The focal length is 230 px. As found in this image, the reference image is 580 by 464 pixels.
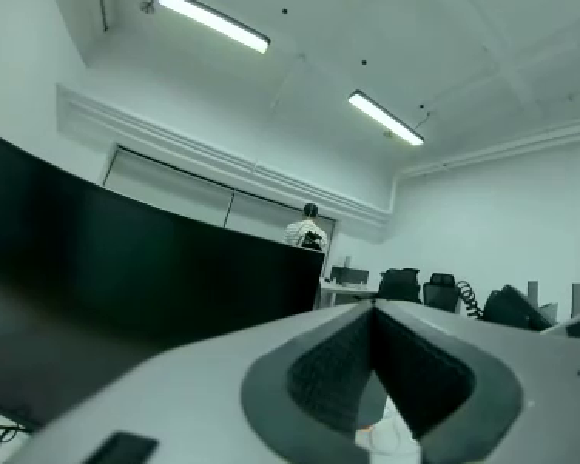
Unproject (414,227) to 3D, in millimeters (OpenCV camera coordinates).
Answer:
(2017, -21, 3486)

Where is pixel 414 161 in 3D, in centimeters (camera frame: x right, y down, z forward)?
(222.4, -127.1, 367.7)

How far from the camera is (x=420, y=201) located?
11.281 feet

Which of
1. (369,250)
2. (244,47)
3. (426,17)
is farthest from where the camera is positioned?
(369,250)

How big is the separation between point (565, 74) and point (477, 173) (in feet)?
5.908

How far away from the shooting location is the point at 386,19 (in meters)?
1.560

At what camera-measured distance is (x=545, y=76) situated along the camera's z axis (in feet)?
3.722

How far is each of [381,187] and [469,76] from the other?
252.2cm

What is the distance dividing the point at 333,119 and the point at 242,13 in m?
2.078

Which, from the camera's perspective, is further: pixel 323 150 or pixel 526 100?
pixel 323 150

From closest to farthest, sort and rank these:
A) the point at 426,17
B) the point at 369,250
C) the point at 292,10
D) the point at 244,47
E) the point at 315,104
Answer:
the point at 426,17 < the point at 292,10 < the point at 244,47 < the point at 315,104 < the point at 369,250

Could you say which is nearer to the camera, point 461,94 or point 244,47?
point 461,94

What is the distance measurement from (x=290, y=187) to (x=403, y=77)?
2.166 meters

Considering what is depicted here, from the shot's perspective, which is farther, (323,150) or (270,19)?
(323,150)

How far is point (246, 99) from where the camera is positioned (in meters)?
3.241

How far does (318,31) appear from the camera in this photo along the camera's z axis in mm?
2006

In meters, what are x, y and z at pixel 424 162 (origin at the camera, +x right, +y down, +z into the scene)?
(2.204, -1.125, 3.287)

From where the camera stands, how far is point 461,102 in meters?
2.153

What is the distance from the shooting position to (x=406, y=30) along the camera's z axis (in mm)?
1575

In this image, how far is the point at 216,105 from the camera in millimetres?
3145

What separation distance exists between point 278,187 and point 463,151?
2.890 metres

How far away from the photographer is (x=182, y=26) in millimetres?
2413

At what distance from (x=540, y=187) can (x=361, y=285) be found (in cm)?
311.1
